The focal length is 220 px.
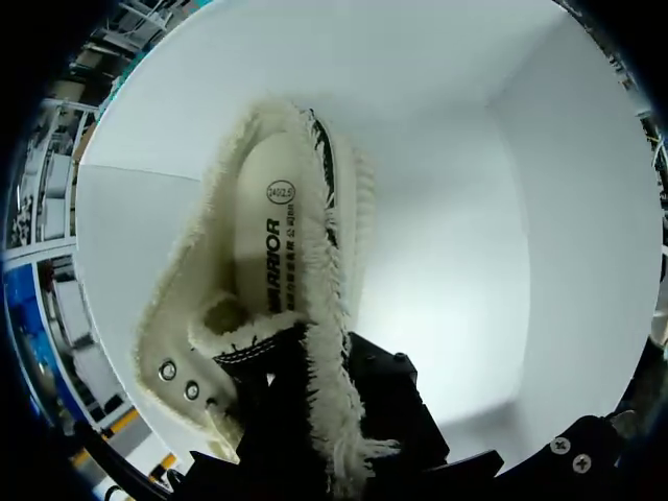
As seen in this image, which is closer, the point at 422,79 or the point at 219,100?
the point at 422,79

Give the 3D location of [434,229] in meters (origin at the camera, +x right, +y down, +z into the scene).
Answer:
(0.071, -0.021, 0.156)

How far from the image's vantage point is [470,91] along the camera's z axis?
13.2cm

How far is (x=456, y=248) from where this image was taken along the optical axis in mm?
156

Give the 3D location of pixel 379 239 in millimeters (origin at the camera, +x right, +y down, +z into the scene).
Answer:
(29, -13, 164)

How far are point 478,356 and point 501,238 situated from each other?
111 millimetres

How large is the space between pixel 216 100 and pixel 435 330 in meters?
0.323

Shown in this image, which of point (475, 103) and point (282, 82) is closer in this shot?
point (475, 103)

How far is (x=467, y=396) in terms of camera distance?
171 mm

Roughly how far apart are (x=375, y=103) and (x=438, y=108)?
0.178 feet

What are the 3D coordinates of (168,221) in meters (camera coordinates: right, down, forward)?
(-0.168, -0.034, 0.165)

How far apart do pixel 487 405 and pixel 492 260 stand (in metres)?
0.174

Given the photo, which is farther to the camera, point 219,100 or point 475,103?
point 219,100

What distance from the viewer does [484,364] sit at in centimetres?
16.4

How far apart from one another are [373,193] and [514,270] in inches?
5.53

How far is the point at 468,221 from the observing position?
0.151m

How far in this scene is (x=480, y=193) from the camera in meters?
0.146

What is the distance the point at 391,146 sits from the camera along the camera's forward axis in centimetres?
15.2

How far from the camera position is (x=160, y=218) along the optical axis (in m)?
0.164

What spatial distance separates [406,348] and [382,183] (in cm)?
13.7

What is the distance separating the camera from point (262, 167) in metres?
0.115
